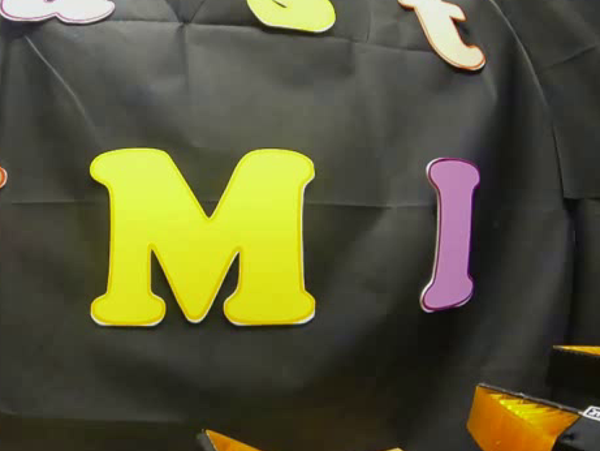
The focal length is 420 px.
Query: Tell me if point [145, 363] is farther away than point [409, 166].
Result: No
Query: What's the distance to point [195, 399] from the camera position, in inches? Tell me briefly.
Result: 22 in or so.
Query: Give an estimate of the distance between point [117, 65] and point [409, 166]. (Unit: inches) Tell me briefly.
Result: Around 22 in, point to point.
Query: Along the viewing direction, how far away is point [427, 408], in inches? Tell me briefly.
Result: 29 in from the camera.
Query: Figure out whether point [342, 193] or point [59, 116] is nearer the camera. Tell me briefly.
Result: Point [59, 116] is closest.
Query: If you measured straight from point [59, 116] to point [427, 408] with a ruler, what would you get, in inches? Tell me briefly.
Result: That's roughly 35 in.
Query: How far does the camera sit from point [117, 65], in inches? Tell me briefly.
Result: About 24 in from the camera.
